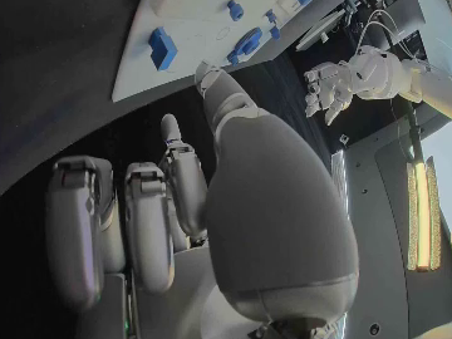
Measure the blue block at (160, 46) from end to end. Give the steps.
Real size: about 2.9 cm
Endpoints: (153, 31), (169, 63)
Apparent size = sqrt((169 - 153)^2 + (63 - 31)^2) = 36 px
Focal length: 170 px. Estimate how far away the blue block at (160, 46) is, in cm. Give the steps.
Distance = focal length * real size / apparent size = 170 * 2.9 / 36 = 13.7 cm
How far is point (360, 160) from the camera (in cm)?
185.0
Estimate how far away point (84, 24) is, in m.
0.09
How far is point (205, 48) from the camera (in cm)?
23.1
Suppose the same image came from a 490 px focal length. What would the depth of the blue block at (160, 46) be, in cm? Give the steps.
Distance = focal length * real size / apparent size = 490 * 2.9 / 36 = 39.5 cm
